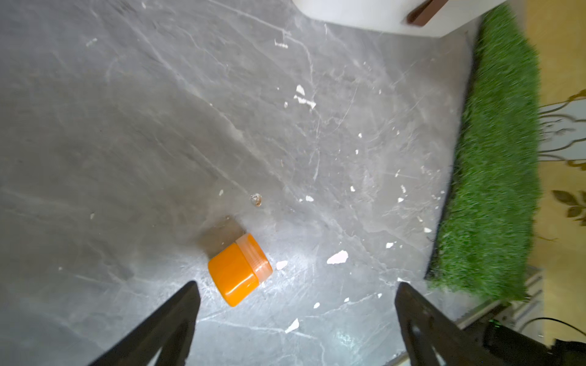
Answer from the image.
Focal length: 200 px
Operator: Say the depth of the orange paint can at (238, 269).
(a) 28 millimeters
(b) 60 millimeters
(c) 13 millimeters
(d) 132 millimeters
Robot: (d) 132 millimeters
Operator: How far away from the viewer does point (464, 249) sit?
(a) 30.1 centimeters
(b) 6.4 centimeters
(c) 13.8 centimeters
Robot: (a) 30.1 centimeters
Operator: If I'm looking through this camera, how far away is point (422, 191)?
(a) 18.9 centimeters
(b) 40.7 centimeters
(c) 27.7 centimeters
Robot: (c) 27.7 centimeters
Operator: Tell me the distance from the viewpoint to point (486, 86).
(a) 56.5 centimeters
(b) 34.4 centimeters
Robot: (b) 34.4 centimeters
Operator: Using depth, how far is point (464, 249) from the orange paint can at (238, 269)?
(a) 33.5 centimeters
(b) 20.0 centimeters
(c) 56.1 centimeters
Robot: (a) 33.5 centimeters
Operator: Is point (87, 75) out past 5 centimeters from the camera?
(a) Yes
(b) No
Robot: (a) Yes
